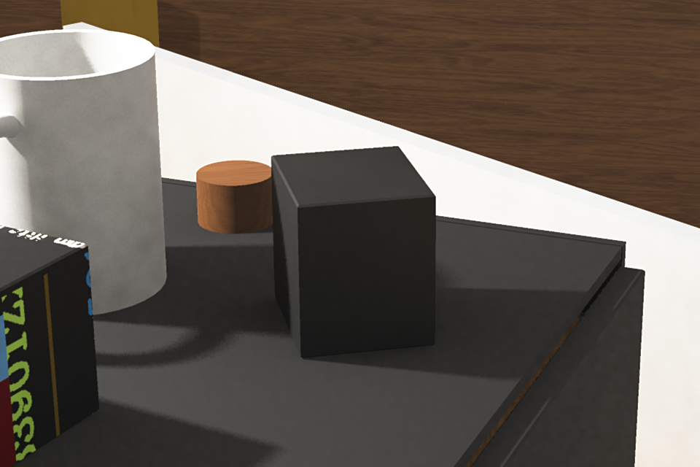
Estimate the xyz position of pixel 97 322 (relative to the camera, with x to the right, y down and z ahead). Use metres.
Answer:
(-0.103, 0.036, 0.716)

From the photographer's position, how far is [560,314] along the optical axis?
2.357 feet

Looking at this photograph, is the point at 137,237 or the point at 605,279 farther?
the point at 605,279

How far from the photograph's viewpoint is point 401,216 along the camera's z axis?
66.9cm

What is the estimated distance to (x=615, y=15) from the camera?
2.735 metres

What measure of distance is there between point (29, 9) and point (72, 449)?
2.409 m

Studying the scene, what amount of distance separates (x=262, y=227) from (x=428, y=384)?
178 mm

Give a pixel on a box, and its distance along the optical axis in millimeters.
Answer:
(354,250), 670 millimeters

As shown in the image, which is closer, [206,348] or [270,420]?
[270,420]

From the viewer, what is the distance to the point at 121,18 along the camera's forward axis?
8.363 ft

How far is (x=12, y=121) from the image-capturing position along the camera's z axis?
68.9cm

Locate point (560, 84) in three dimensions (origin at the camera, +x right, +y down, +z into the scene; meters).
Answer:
(0.335, -0.237, 2.793)

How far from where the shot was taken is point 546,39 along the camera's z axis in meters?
2.771

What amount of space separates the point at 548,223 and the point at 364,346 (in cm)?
49.8

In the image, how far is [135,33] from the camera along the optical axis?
99.79 inches

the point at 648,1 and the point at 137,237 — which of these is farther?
the point at 648,1

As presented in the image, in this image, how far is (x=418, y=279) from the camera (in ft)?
2.230

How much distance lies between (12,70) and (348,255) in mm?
181
